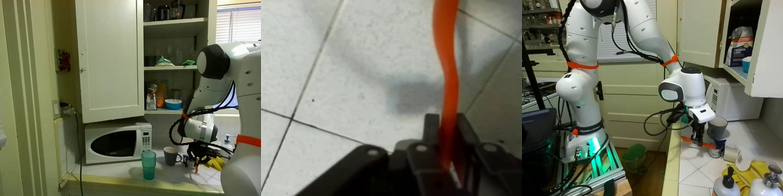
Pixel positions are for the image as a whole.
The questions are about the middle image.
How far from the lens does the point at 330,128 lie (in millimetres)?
217

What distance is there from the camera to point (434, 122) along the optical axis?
0.16 m

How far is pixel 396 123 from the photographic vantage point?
0.733ft

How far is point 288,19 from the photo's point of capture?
18.0 cm

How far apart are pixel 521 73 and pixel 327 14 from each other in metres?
0.13

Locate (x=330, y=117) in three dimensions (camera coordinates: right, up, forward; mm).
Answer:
(-40, -13, 213)

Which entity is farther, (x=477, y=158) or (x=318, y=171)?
(x=318, y=171)

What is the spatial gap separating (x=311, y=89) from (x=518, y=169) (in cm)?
13.4

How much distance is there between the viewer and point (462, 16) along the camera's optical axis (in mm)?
195

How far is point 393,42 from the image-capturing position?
0.20 m

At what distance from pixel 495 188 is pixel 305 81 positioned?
0.13m

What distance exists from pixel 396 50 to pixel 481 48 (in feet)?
0.18

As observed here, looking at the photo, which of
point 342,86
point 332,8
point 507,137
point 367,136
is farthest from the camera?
point 507,137

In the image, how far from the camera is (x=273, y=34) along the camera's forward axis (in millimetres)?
183

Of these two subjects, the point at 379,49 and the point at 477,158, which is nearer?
the point at 477,158

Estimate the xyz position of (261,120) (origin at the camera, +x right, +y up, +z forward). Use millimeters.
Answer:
(-84, -14, 206)

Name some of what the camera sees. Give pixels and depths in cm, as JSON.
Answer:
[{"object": "orange spoon-like utensil", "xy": [447, 25], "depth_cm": 15.2}]

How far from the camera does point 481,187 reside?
122 mm
